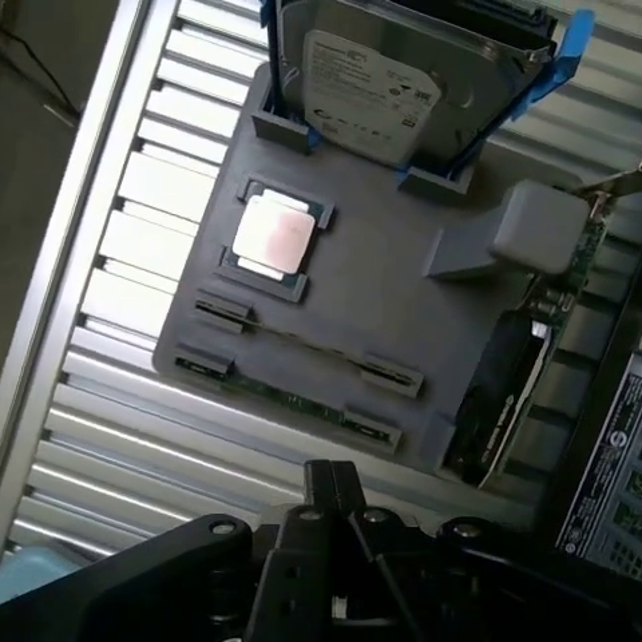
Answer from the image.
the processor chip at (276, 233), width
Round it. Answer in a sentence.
The physical width of the processor chip at (276, 233) comes out to 4 cm.

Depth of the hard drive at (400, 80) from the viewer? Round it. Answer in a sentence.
From the viewpoint of this photo, the hard drive at (400, 80) is 22 cm away.

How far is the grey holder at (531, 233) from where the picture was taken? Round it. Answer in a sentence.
The camera sees the grey holder at (531, 233) at a depth of 19 cm.

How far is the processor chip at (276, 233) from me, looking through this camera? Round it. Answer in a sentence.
The scene depth at the processor chip at (276, 233) is 32 cm.

